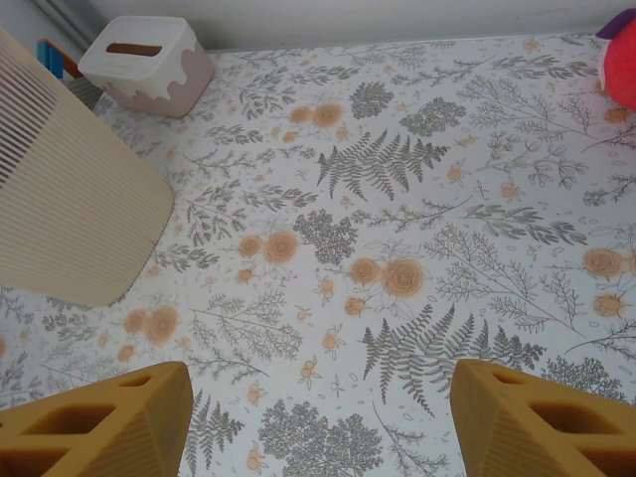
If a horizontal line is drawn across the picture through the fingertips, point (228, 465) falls below it.
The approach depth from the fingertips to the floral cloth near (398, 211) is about 330 mm.
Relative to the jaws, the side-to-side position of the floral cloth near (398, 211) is 87 mm right.
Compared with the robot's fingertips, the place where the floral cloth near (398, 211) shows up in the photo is higher.
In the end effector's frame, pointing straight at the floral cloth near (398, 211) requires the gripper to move down.
